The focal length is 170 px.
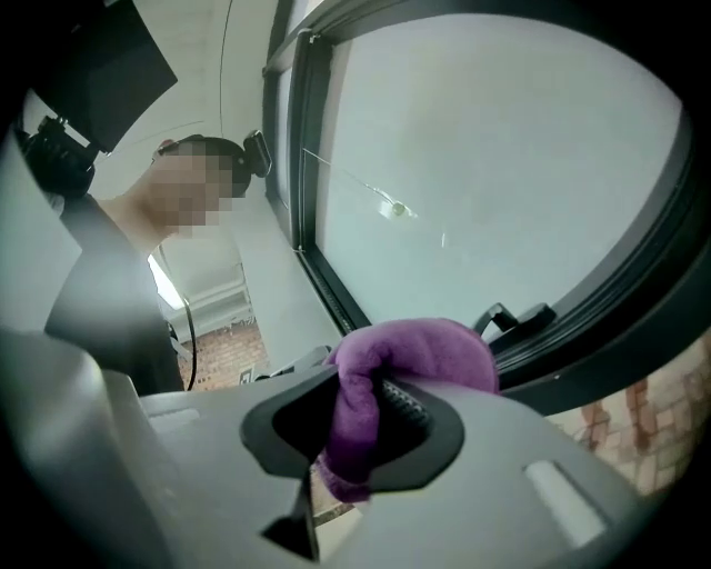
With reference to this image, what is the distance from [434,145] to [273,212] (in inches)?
46.89

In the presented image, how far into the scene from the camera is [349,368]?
90 mm

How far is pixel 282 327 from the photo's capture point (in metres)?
0.616

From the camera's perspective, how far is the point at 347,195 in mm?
471

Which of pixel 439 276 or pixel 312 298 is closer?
pixel 439 276

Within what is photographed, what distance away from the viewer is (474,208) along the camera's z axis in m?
0.215

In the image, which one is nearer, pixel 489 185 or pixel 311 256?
pixel 489 185

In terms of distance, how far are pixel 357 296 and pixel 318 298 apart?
0.660ft

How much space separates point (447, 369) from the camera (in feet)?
0.295

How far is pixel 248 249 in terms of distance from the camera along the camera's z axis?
85.0 centimetres

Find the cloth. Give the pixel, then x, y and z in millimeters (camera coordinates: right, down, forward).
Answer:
[406, 349], at (30, 40, 94)

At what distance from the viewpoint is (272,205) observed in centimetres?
116.2

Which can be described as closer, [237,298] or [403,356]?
[403,356]

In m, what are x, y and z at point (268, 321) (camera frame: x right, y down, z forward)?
(-0.353, 0.158, 0.620)

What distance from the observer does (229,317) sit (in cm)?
180.2

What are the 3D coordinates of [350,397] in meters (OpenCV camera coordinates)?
(-0.003, 0.063, 0.082)

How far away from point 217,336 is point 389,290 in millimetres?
2323

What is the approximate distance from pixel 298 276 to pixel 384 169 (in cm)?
61.5
